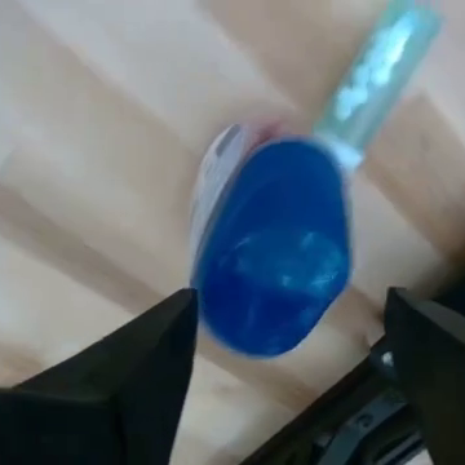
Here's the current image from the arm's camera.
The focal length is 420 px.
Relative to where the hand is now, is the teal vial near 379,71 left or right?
right
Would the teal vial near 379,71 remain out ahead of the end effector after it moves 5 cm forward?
yep
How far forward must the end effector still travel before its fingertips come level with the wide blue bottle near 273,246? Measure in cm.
0.6 cm
